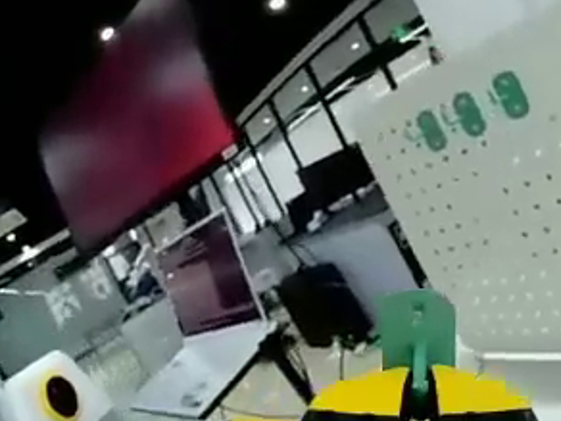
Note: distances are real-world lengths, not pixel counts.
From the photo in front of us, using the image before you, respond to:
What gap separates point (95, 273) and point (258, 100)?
3.43 metres

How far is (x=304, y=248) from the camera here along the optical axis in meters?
2.84

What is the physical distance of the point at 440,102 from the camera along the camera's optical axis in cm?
37.1

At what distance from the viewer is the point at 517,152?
32.4 cm

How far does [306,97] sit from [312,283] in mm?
2967

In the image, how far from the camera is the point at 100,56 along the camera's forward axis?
746 mm

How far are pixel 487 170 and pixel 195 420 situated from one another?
0.57 metres

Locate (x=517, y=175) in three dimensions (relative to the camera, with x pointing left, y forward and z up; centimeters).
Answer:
(-22.2, 33.5, 3.1)

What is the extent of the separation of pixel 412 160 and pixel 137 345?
4.13 meters

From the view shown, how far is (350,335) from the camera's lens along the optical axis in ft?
8.58

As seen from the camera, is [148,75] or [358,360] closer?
[148,75]

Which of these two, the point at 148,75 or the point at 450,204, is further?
the point at 148,75

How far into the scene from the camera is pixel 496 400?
0.08 metres

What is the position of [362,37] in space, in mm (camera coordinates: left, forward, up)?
(-782, 3948, 1818)

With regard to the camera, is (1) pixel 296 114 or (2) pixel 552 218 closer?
(2) pixel 552 218

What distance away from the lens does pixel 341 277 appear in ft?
8.64

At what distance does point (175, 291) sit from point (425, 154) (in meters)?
0.74

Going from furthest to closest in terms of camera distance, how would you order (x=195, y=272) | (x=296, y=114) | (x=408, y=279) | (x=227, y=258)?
(x=296, y=114), (x=408, y=279), (x=195, y=272), (x=227, y=258)

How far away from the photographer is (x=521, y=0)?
6.418 ft

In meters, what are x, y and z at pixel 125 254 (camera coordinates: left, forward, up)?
(2.212, 5.403, -0.623)

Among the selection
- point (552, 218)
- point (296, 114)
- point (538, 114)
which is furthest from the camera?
point (296, 114)

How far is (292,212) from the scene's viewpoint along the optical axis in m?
3.06

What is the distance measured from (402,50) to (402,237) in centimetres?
222.9
